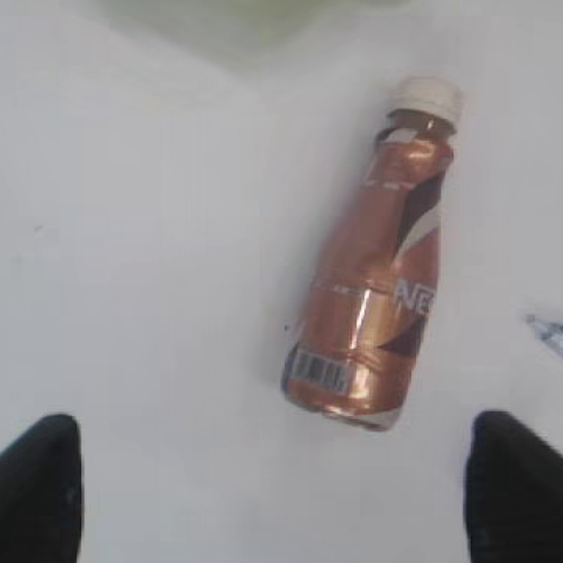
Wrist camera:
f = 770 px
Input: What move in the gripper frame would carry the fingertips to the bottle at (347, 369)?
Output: right 3.4 cm, down 8.9 cm, forward 19.4 cm
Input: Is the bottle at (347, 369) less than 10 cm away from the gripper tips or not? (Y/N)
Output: N
